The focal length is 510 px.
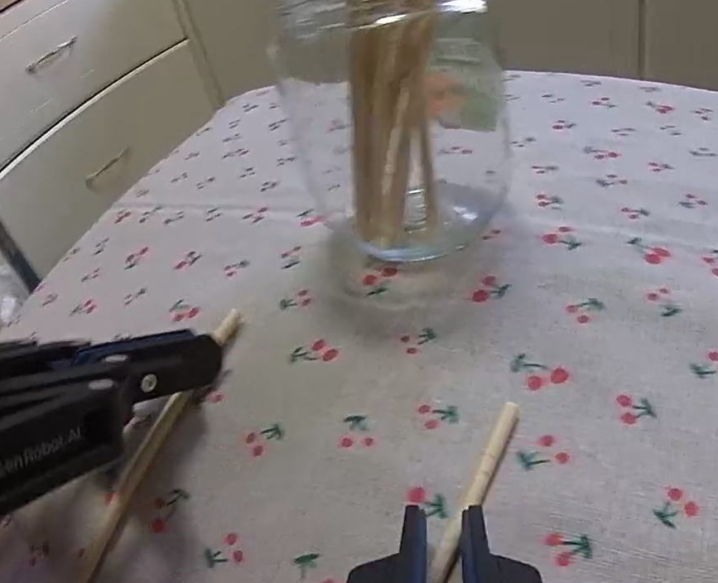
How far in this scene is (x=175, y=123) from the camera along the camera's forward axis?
131.3 centimetres

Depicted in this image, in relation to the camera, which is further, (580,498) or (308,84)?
(308,84)

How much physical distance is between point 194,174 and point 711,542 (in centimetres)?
35.7

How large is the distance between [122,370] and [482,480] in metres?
0.107

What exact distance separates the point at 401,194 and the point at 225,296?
0.091 meters

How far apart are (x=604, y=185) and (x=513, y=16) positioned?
2.714 feet

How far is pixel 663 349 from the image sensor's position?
144 millimetres

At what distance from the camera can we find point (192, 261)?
25.8 cm

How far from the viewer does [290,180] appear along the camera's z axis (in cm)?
29.5

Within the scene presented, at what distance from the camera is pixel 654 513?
0.106 m

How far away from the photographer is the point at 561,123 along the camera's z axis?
27.5cm

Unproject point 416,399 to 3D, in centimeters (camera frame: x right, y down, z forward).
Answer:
(1.8, 3.4, 15.7)

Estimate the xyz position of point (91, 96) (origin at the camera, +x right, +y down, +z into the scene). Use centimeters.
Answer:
(-66.9, -51.0, 107.6)

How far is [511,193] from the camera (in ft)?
0.754

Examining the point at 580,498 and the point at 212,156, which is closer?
the point at 580,498

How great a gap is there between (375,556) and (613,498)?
66 mm

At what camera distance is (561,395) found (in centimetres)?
14.3

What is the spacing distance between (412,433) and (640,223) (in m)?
0.135

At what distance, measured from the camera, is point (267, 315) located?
208mm

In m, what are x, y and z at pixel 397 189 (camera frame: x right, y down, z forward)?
(0.014, -0.040, 0.194)

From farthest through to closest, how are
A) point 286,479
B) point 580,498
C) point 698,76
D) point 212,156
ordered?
point 698,76 > point 212,156 > point 286,479 > point 580,498

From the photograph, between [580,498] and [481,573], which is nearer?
[481,573]

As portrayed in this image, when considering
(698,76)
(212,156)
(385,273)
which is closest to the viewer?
(385,273)
